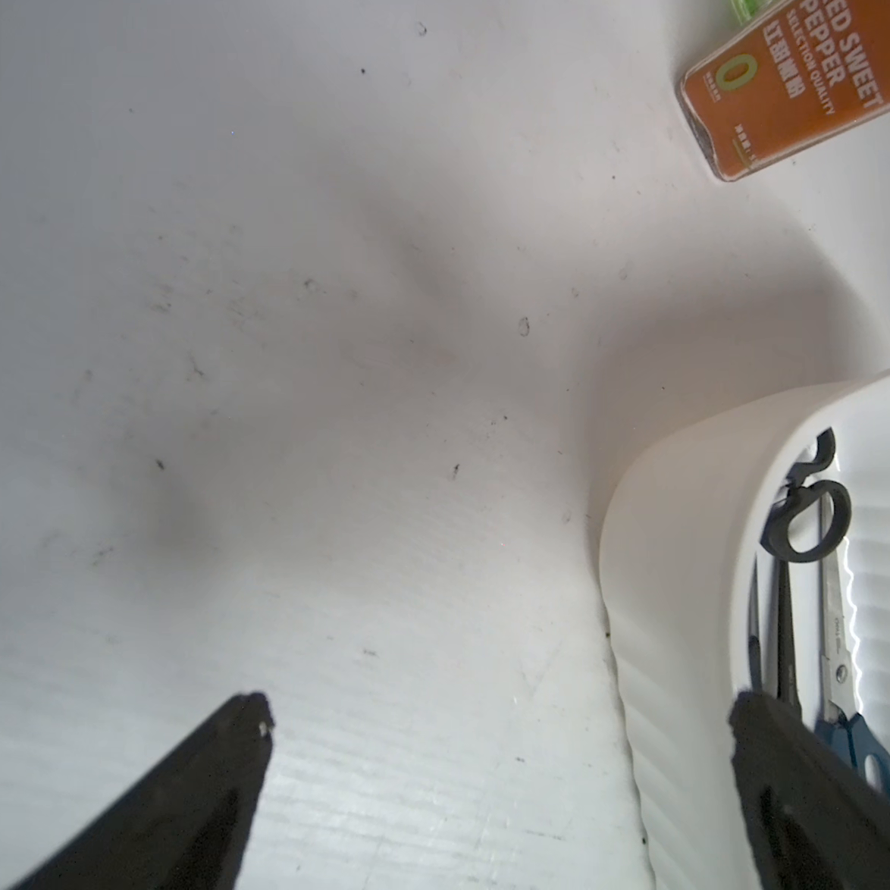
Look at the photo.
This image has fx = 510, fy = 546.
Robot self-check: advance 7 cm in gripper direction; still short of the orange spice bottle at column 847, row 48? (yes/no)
Yes

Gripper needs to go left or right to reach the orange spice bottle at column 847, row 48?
right

